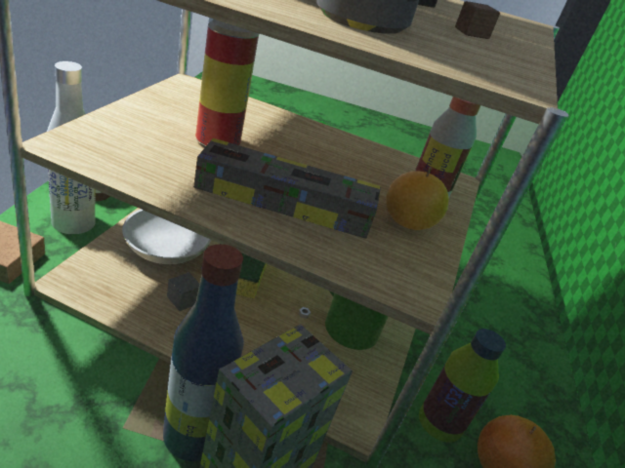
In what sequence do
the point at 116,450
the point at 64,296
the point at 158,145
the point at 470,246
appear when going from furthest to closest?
the point at 470,246 > the point at 64,296 > the point at 158,145 > the point at 116,450

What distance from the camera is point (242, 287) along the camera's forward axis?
68.7cm

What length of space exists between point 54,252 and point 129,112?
0.22 meters

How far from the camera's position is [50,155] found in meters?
0.52

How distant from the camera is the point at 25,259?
592 millimetres

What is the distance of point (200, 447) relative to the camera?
49.9 cm

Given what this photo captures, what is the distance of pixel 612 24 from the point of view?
1.12 meters

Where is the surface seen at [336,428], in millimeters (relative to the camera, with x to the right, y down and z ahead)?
(25, 205, 568)

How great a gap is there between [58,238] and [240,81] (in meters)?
0.36

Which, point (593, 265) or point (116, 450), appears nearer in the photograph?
point (116, 450)

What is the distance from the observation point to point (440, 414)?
23.06 inches

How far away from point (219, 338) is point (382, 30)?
0.27m

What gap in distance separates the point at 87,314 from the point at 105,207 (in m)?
0.24

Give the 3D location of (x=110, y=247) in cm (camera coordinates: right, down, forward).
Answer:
(-27.5, 1.8, 71.4)

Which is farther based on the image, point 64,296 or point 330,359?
point 64,296

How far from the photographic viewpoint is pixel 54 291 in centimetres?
62.6

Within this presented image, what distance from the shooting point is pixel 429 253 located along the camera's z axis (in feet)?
1.74
